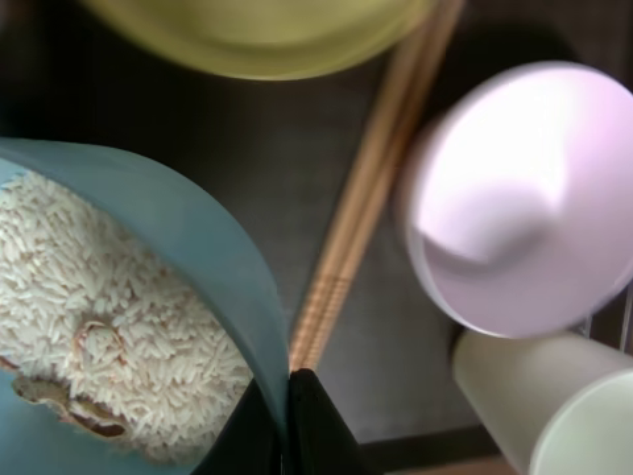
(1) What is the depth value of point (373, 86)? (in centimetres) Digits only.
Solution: 21.1
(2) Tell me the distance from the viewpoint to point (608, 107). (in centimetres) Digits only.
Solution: 19.2
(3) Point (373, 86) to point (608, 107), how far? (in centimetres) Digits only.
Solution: 10.0
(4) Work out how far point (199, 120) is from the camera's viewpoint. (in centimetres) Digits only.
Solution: 19.7
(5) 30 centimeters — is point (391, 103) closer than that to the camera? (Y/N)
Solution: Y
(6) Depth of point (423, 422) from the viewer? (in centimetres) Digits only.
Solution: 26.9
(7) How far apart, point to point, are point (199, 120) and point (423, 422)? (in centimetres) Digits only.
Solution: 22.0
